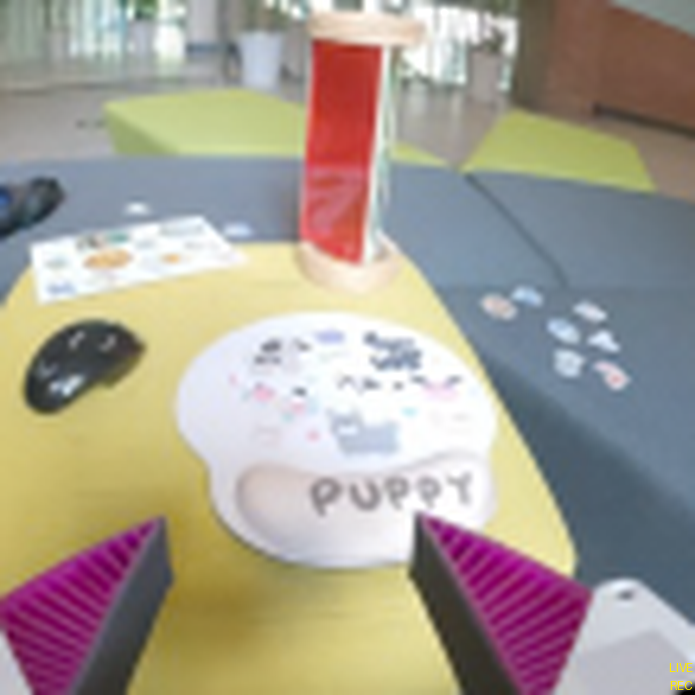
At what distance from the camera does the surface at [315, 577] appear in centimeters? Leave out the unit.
27.6

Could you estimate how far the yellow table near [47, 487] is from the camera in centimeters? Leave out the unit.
29.5

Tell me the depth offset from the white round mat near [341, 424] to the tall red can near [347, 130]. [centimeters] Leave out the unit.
8.6

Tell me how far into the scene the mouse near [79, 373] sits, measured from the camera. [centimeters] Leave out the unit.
35.5

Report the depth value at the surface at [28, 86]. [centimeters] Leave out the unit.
394.2

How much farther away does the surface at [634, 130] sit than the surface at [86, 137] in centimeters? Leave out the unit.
169.4

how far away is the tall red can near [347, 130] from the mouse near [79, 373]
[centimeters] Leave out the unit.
29.4

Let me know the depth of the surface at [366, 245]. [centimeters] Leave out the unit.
50.3

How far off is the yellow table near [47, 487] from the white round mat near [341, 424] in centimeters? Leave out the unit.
19.2

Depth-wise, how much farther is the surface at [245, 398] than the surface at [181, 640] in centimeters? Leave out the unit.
14.0

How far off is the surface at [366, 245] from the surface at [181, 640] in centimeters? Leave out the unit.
36.8

